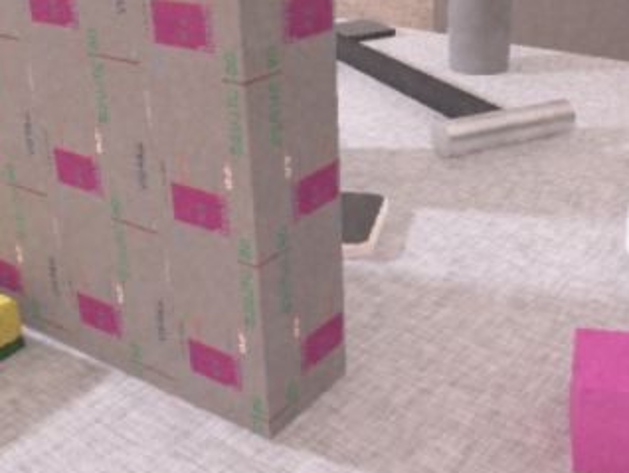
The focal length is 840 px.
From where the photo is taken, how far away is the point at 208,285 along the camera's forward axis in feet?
1.052

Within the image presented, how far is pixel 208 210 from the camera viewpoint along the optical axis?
0.304 meters

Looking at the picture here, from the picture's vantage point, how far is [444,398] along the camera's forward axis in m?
0.350

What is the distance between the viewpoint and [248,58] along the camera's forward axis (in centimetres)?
26.8

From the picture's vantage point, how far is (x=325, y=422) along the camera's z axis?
13.47 inches

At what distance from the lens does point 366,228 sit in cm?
47.5

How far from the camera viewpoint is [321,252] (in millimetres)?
330

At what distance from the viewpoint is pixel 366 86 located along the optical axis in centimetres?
75.0

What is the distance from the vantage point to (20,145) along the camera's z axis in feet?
1.187
